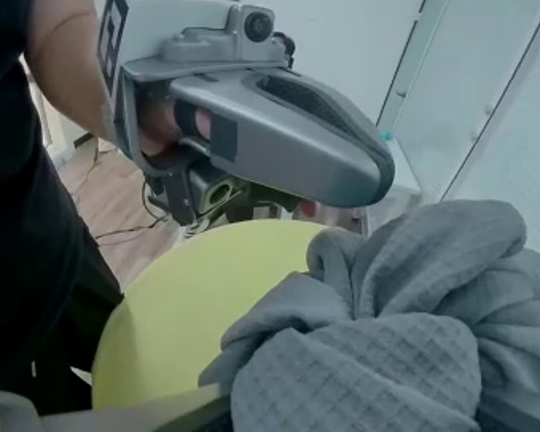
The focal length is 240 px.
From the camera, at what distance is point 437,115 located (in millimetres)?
919

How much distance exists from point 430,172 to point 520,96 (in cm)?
48.8

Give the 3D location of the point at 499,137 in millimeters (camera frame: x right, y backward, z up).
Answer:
(629, -485, 265)

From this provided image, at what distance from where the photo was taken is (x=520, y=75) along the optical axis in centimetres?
40.8

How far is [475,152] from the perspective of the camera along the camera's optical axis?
58.4 cm

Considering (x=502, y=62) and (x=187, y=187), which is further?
(x=502, y=62)

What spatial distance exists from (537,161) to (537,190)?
7.6 cm

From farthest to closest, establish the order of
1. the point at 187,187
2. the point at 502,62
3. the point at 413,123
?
the point at 413,123 → the point at 502,62 → the point at 187,187

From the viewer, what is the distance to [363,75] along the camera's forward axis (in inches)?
87.74

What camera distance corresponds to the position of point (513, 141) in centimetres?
42.3

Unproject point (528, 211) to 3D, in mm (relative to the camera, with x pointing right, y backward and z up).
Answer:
(560, -339, 38)

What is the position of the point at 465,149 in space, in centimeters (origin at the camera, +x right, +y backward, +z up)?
(62.9, -62.9, 25.8)

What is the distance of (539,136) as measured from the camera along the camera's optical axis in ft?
1.09

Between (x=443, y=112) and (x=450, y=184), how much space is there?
0.42m

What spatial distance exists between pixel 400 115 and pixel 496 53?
40.76 inches

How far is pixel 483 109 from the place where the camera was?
55.9cm

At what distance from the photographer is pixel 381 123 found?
2.22 metres

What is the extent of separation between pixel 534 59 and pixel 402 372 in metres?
0.86

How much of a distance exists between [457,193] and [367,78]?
6.857 ft

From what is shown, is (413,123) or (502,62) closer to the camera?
(502,62)

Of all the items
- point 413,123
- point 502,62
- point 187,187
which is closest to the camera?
point 187,187

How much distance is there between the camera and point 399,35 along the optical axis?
6.189ft
